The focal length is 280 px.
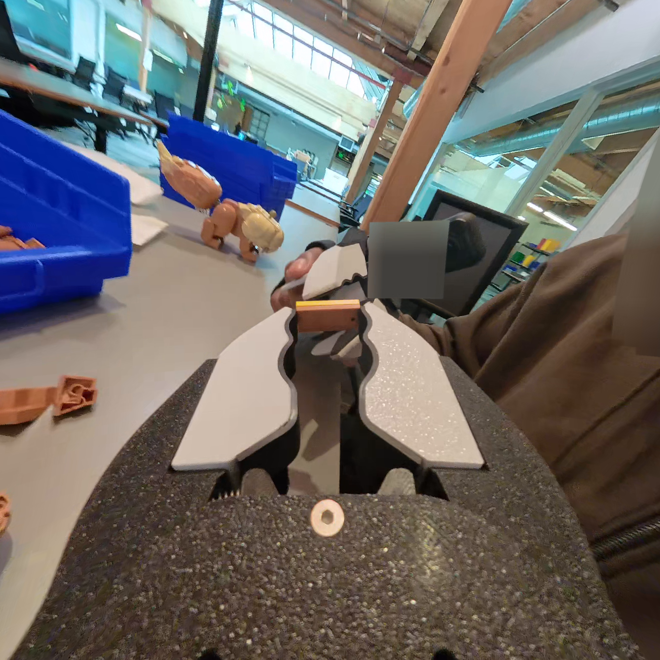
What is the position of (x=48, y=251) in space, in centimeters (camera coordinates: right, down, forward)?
(-18.7, -5.2, 18.4)

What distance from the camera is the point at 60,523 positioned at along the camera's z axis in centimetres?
11.9

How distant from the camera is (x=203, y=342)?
0.251 metres

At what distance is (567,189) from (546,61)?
1.923 metres

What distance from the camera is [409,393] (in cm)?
8.0

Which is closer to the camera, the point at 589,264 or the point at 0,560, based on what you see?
the point at 0,560

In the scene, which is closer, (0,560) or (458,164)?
(0,560)

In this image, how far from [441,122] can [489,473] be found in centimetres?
179.4

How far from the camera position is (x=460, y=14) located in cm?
126.7

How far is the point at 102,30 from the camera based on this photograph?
15.117 feet

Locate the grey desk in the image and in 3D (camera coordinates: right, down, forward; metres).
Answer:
(171,321), at (-0.147, -0.008, 0.257)

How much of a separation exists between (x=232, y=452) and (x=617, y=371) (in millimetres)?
310

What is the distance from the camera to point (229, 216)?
0.419 m

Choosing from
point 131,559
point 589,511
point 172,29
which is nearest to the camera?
point 131,559

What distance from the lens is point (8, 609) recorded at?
9.7 centimetres

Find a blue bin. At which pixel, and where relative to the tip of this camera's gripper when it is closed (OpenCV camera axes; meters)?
(67, 228), offset (-0.225, -0.078, 0.095)

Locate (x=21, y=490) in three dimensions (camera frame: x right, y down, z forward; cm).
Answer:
(-13.7, 7.1, 12.3)

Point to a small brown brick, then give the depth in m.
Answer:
[327, 319], 0.136 m

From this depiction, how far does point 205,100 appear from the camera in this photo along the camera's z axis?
1.237 meters

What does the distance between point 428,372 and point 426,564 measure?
0.170ft
